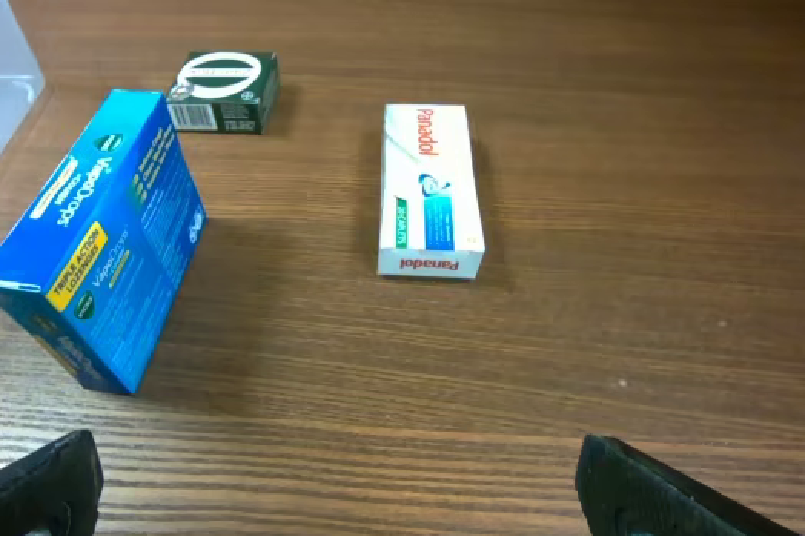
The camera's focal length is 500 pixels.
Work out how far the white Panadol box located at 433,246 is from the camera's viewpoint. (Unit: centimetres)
~24.0 cm
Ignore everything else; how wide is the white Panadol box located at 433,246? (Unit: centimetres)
~4.8 cm
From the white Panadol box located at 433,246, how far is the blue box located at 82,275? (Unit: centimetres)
~15.0 cm
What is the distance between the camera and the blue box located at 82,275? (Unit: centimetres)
~17.5 cm
